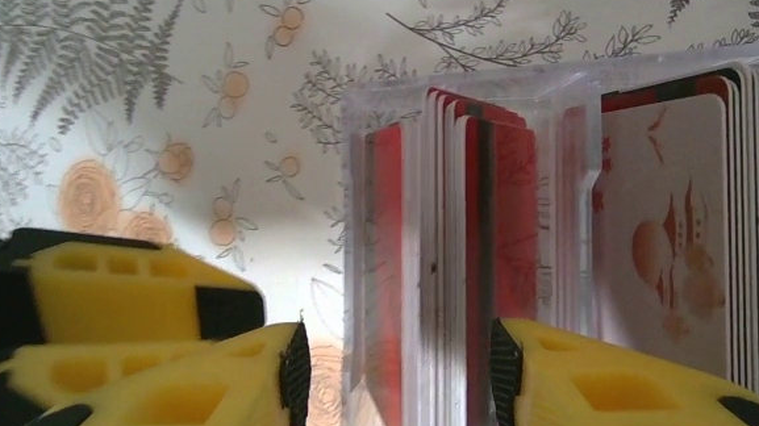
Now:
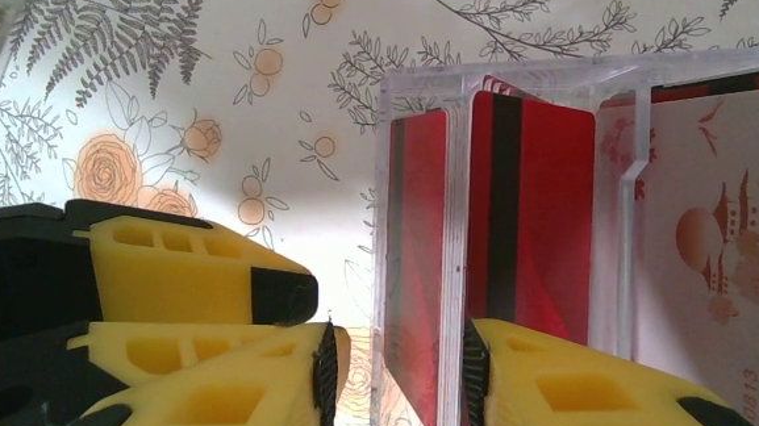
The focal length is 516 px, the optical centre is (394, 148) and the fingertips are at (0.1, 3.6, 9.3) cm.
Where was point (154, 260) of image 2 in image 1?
[95, 285]
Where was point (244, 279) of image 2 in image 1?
[188, 298]
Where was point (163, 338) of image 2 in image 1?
[92, 359]
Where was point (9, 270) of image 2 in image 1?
out of view
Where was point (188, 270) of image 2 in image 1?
[131, 292]
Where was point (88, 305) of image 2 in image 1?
[26, 331]
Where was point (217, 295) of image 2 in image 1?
[161, 314]
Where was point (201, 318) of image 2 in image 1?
[143, 337]
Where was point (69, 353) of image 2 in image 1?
out of view
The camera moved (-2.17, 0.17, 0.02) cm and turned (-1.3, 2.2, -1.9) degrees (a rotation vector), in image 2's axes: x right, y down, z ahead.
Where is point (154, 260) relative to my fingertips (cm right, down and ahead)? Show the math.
Same point in image 1: (95, 285)
Lens distortion: small
Corrected for the turn = (95, 285) rotated by (1.3, -2.2, 1.9) degrees = (65, 265)
Disparity in x = 65 - 154 = -89 px
Pixels from centre = 65 - 394 = -329 px
Depth = (focal length × move right - pixels from centre × move ahead) / disparity = (516 × (-2.17) - (-329) × 0.02) / (-89) = (-1119.72 - (-6.58)) / (-89) = -1113.14 / (-89) = 12.5 cm
Right of the camera = (x - centre x) × depth / focal length = (154 - 394) × 12.5 / 516 = -5.8 cm
Down from the camera = (y - centre y) × depth / focal length = (260 - 148) × 12.5 / 516 = 2.7 cm
From the fingertips = (right, down, depth) - fingertips = (-5.8, 2.7, 12.5) - (0.1, 3.6, 9.3) = (-5.9, -0.9, 3.2) cm
If I closed now, would that point be between the fingertips? no
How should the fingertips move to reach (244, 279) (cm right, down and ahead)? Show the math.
Same point in image 1: (188, 298)
Lens distortion: small
Corrected for the turn = (188, 298) rotated by (1.3, -2.2, 1.9) degrees = (161, 280)
Disparity in x = 161 - 244 = -83 px
Pixels from centre = 161 - 394 = -233 px
Depth = (focal length × move right - pixels from centre × move ahead) / disparity = (516 × (-2.17) - (-233) × 0.02) / (-83) = (-1119.72 - (-4.66)) / (-83) = -1115.06 / (-83) = 13.4 cm
Right of the camera = (x - centre x) × depth / focal length = (244 - 394) × 13.4 / 516 = -3.9 cm
Down from the camera = (y - centre y) × depth / focal length = (279 - 148) × 13.4 / 516 = 3.4 cm
From the fingertips = (right, down, depth) - fingertips = (-3.9, 3.4, 13.4) - (0.1, 3.6, 9.3) = (-4.0, -0.2, 4.1) cm
If I closed now, would that point be between the fingertips? no
